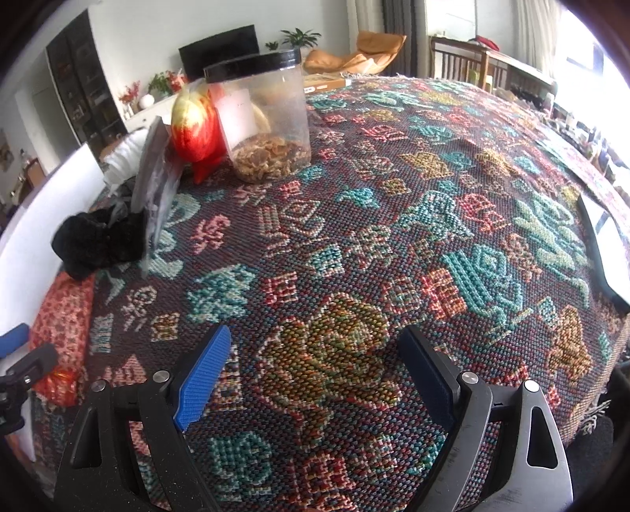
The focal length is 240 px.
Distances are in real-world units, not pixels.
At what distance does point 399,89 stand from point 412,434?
59.2 cm

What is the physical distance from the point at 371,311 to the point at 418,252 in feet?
0.183

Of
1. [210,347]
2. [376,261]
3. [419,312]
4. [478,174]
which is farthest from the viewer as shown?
[478,174]

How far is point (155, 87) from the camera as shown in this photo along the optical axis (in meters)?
1.875

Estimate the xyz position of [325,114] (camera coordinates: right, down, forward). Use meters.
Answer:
(0.022, -0.225, 0.326)

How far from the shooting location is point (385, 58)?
1.498 meters

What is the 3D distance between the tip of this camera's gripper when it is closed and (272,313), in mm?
28

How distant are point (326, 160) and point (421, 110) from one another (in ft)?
0.791

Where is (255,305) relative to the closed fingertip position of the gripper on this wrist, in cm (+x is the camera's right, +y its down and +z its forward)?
(-3.6, -1.0, 1.7)

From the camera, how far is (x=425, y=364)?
84 millimetres

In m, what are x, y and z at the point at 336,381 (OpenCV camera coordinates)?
(0.013, 0.060, 0.112)

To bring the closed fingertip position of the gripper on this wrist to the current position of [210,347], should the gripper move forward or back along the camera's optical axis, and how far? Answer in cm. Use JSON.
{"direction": "back", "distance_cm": 3.6}

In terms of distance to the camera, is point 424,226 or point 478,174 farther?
point 478,174

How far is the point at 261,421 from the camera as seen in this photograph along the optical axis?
10.3 centimetres

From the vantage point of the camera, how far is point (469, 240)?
6.03 inches

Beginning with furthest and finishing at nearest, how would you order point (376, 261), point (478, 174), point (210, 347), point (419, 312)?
point (478, 174), point (376, 261), point (419, 312), point (210, 347)

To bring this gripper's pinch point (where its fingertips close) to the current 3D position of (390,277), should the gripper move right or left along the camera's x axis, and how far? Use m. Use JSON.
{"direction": "right", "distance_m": 0.048}

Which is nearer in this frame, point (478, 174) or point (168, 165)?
point (168, 165)

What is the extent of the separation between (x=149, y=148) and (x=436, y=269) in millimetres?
240

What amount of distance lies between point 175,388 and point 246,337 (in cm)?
7.1

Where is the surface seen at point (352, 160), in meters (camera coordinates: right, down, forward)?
(0.042, -0.105, 0.235)

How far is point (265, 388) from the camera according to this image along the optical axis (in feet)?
0.376

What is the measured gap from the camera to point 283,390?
0.370 ft

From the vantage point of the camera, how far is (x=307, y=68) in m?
1.574

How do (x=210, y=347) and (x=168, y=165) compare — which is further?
(x=168, y=165)

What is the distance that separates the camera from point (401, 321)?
0.128 m

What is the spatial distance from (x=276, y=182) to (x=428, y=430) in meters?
0.229
